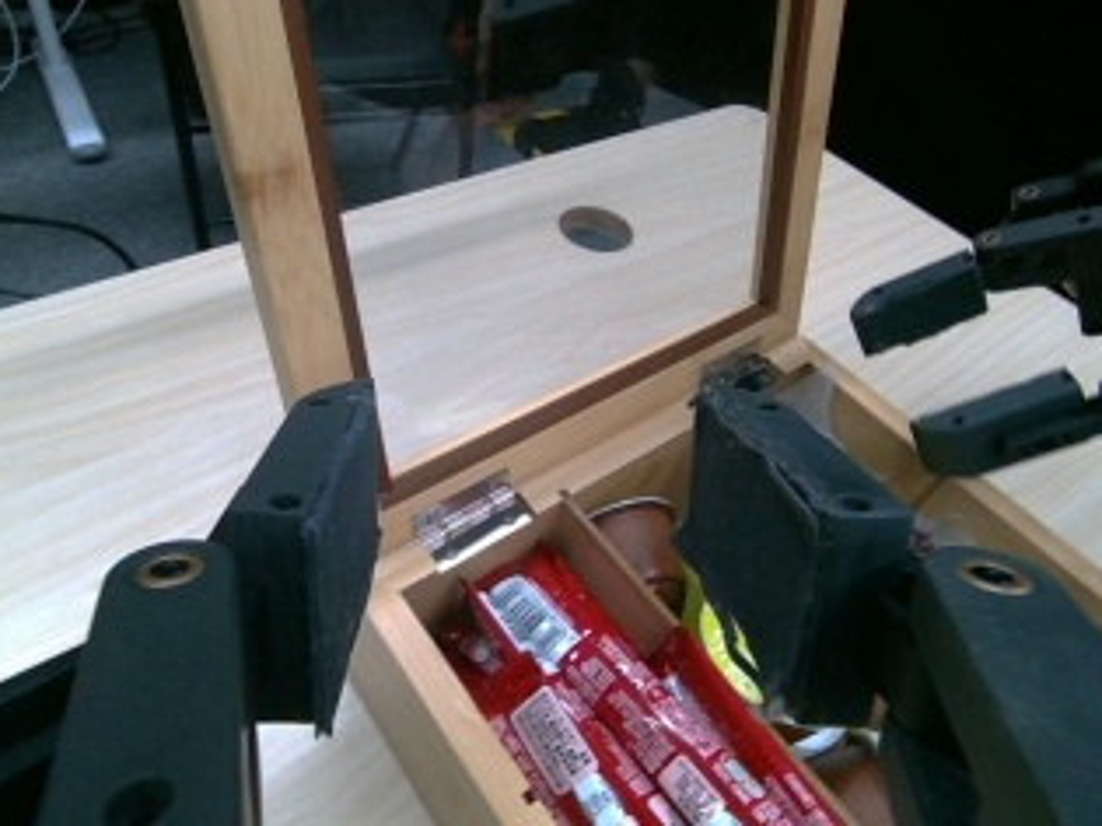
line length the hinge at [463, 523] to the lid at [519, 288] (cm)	7.8
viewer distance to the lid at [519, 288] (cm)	24.0
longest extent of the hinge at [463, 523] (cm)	3.7
